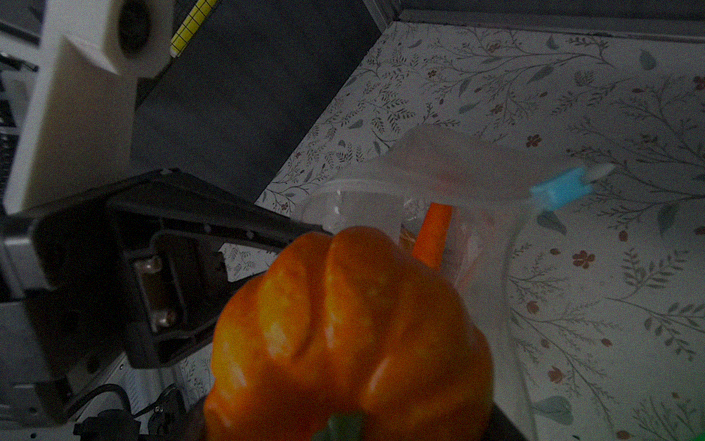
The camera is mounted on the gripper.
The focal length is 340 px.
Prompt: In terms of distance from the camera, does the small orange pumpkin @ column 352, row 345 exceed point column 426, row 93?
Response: nope

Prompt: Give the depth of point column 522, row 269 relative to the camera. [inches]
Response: 13.5 in

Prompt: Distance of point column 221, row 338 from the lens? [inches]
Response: 3.1 in

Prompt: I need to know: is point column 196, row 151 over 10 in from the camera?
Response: yep

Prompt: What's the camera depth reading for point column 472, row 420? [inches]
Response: 3.0 in

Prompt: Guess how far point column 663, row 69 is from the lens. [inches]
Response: 13.8 in

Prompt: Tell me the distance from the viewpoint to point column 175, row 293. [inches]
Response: 5.3 in

